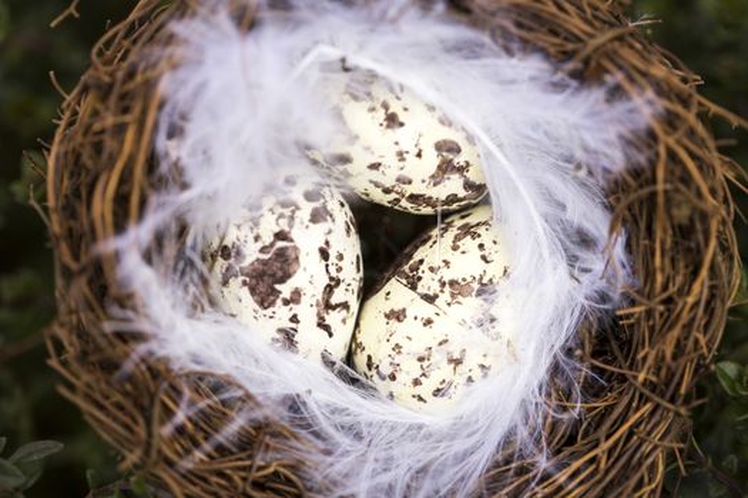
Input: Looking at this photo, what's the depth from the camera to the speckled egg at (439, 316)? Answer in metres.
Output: 0.221 metres
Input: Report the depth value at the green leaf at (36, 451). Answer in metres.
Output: 0.212 metres
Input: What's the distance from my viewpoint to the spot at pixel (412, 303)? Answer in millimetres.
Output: 223 millimetres
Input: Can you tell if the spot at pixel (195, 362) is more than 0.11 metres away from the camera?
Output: Yes
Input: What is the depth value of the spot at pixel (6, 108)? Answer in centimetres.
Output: 25.7 centimetres
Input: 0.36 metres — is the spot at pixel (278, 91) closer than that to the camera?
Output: Yes
